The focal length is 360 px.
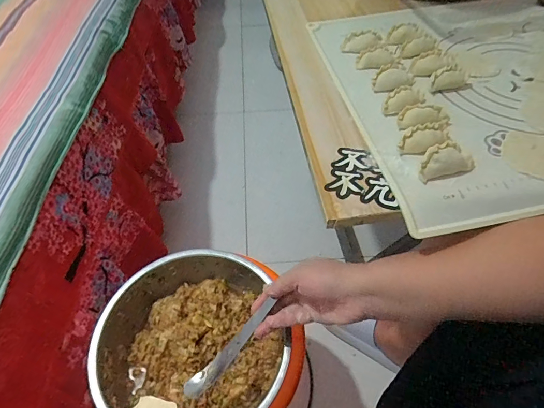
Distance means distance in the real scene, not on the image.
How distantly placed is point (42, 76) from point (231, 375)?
546mm

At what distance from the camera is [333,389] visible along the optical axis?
2.374 feet

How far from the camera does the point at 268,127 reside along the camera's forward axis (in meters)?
1.23

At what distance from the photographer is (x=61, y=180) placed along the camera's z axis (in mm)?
521

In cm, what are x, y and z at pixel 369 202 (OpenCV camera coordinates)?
(9.6, -0.2, 35.1)

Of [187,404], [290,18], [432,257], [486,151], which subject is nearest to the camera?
[432,257]

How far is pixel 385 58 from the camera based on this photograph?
48.2 cm

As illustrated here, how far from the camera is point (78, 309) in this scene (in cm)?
52.7

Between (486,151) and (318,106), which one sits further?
(318,106)

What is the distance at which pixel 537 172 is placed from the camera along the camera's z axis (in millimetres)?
362

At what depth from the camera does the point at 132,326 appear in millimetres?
476

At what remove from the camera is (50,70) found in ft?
1.94

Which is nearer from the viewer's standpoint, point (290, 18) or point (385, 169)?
point (385, 169)

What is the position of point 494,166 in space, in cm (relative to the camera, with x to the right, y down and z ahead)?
(22.9, -3.8, 36.8)

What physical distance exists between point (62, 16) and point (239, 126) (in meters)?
0.66

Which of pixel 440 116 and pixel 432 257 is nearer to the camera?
pixel 432 257

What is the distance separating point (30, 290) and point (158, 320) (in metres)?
0.16

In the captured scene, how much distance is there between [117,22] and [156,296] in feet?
1.91

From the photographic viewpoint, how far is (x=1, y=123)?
1.653ft

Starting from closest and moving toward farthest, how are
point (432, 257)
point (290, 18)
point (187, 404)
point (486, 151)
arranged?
point (432, 257)
point (486, 151)
point (187, 404)
point (290, 18)

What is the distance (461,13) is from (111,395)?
0.72 meters

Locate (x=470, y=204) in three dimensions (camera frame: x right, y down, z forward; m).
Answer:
(0.193, 0.001, 0.346)

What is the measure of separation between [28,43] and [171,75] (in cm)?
44.7
